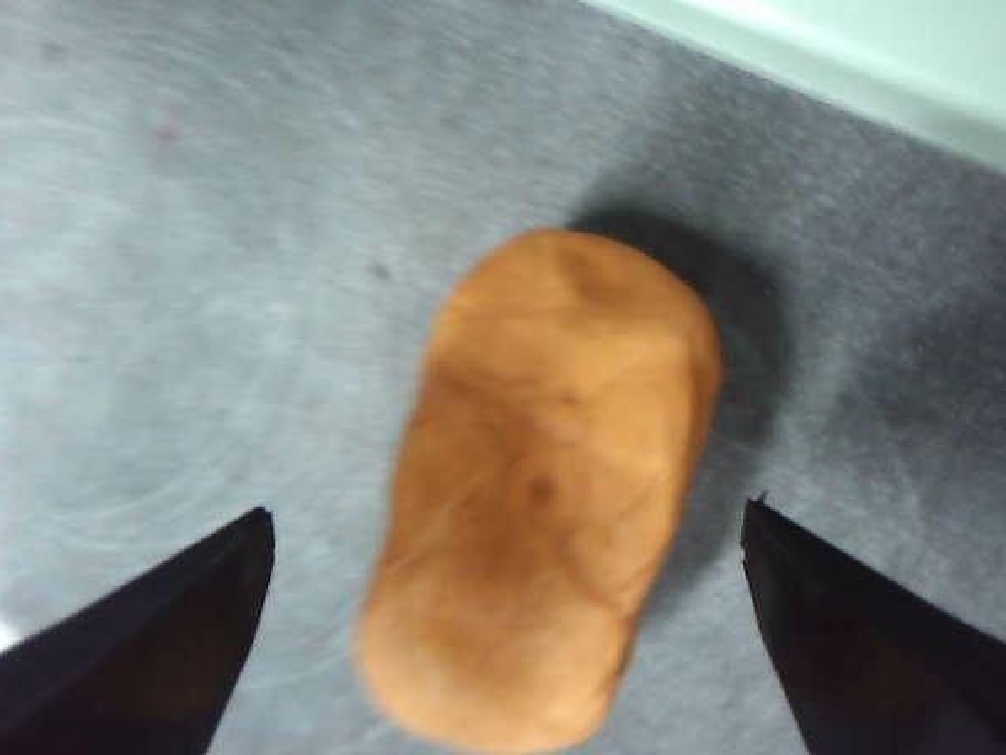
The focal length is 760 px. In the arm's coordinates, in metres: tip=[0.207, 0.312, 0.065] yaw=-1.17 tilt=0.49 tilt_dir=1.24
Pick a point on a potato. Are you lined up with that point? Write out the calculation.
Potato: at (555, 435)
Spot straight below the gripper: (513, 530)
Gap right in the image ≈ 0.008 m
Gap up in the image ≈ 0.017 m
Image right, in the arm's axes = (cos(yaw), sin(yaw)) = (cos(-1.17), sin(-1.17)) = (0.390, -0.921)
Image up, in the arm's axes = (-sin(yaw), cos(yaw)) = (0.921, 0.390)
Move = gap right · image right + gap up · image up = 0.008 · (0.390, -0.921) + 0.017 · (0.921, 0.390) = (0.019, -0.001) m
New position = tip + move = (0.207, 0.312) + (0.019, -0.001) = (0.226, 0.311) m
Length of the move = √(0.019² + (-0.001)²) = 0.019 m
Lined up (within 0.02 m)? 0.019 < 0.02, so yes
